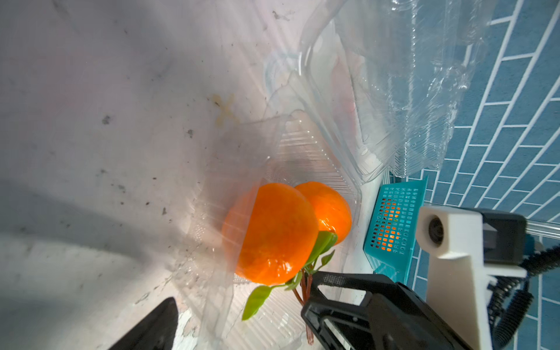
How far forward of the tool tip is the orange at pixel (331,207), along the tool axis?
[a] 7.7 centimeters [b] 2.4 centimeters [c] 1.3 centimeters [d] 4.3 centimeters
a
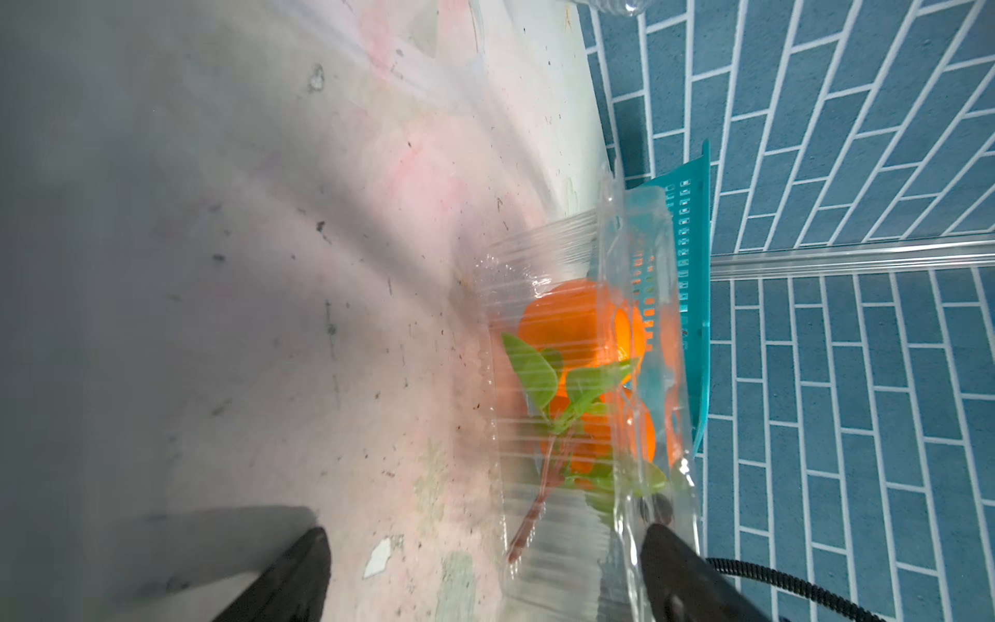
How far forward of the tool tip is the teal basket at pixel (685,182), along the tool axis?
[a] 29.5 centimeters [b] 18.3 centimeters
a
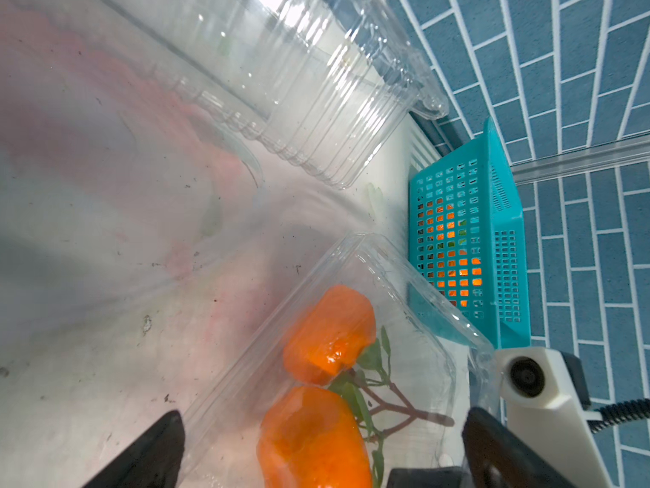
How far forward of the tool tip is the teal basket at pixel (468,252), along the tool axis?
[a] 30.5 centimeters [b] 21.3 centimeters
b
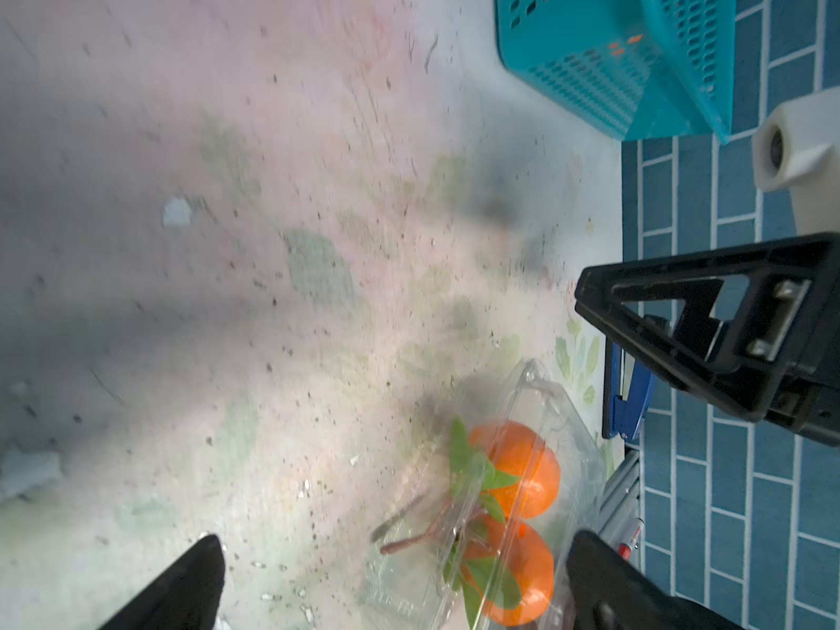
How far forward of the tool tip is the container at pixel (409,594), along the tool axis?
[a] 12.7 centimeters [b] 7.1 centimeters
b
